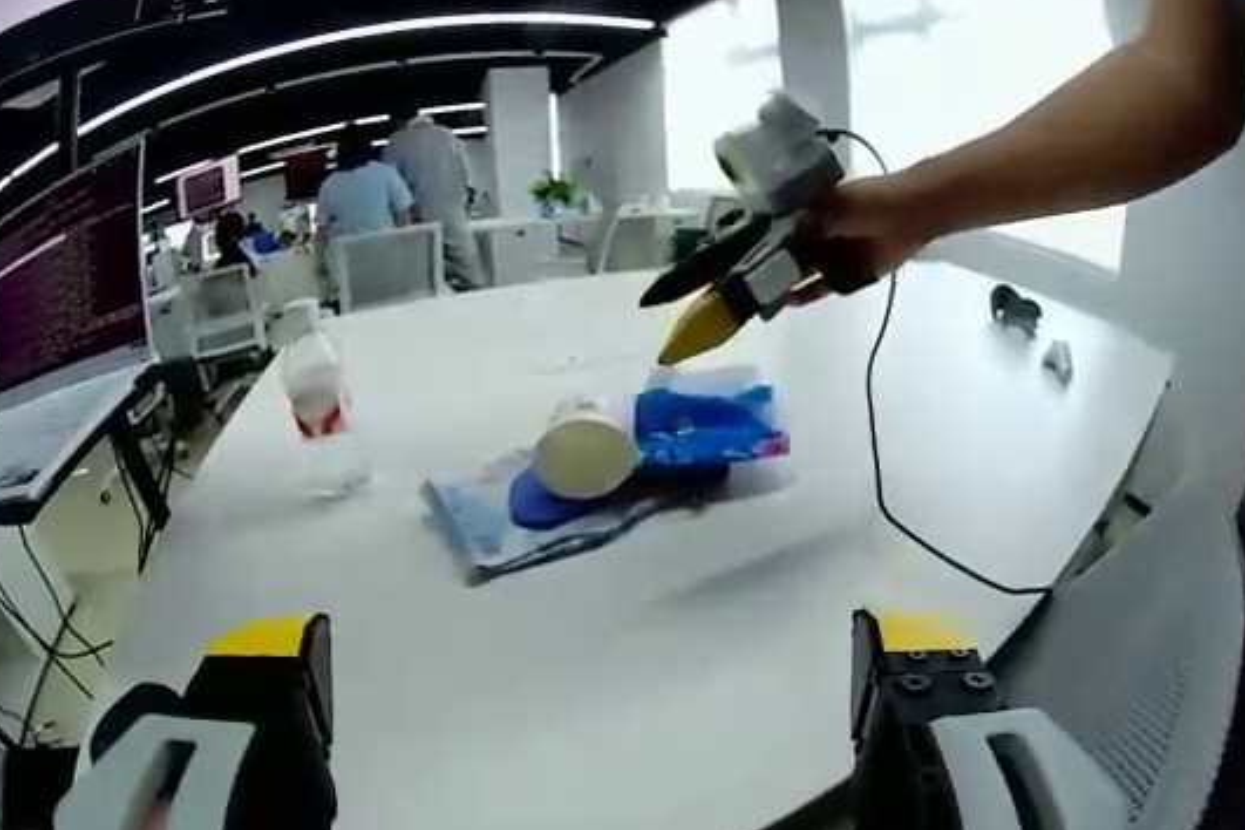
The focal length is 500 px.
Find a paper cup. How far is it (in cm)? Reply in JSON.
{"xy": [587, 453], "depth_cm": 37.3}
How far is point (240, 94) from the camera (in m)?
3.58
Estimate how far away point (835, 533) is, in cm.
33.5
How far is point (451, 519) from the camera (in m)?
0.36
